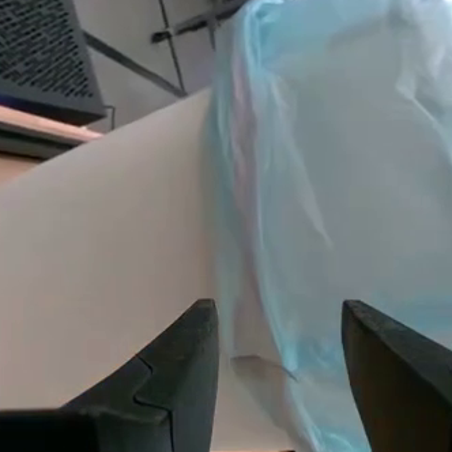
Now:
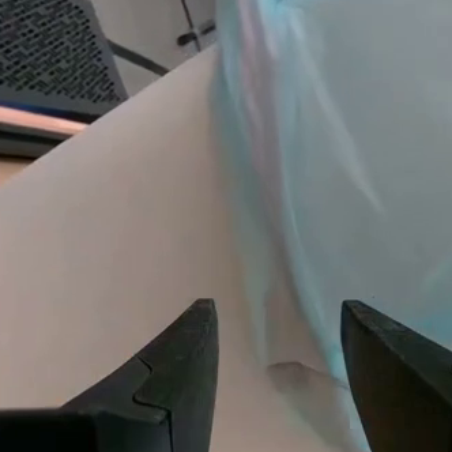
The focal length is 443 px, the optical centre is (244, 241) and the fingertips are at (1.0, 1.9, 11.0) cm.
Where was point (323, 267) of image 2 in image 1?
[284, 281]
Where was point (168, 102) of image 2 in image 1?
[165, 133]
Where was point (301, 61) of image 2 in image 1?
[278, 122]
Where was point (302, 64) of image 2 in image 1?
[278, 124]
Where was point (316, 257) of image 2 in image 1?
[279, 274]
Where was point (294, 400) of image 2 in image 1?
[252, 388]
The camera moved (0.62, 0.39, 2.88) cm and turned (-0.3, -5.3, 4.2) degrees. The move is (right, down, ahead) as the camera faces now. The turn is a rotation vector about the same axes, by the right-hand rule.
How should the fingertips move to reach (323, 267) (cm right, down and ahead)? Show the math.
Match in image 1: (284, 281)
Lens distortion: small
Corrected for the turn = (284, 281) rotated by (0.3, 5.3, -4.2) degrees = (329, 275)
Shift in y = 275 - 267 = 8 px, too small to triangulate
Depth by eye ≈ 10.7 cm
Right of the camera = (x - centre x) × depth / focal length = (323 - 244) × 10.7 / 443 = 1.9 cm
Down from the camera = (y - centre y) × depth / focal length = (267 - 241) × 10.7 / 443 = 0.6 cm
From the fingertips = (right, down, depth) - fingertips = (1.9, 0.6, 10.7) - (1.0, 1.9, 11.0) = (0.9, -1.3, -0.3) cm
Would the fingertips close on that exact spot? maybe
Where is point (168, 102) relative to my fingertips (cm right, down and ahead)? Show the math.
Match in image 1: (165, 133)
Lens distortion: small
Corrected for the turn = (165, 133) rotated by (0.3, 5.3, -4.2) degrees = (199, 136)
Shift in y = 136 - 102 = 34 px
Pixels from centre = 136 - 241 = -105 px
Depth = (focal length × move down - pixels from centre × move ahead) / shift = (443 × 0.39 - (-105) × 2.88) / 34 = (172.77 - (-302.4)) / 34 = 475.17 / 34 = 14.0 cm
Right of the camera = (x - centre x) × depth / focal length = (168 - 244) × 14.0 / 443 = -2.4 cm
Down from the camera = (y - centre y) × depth / focal length = (102 - 241) × 14.0 / 443 = -4.4 cm
From the fingertips = (right, down, depth) - fingertips = (-2.4, -4.4, 14.0) - (1.0, 1.9, 11.0) = (-3.4, -6.3, 3.0) cm
Would the fingertips close on that exact spot? no
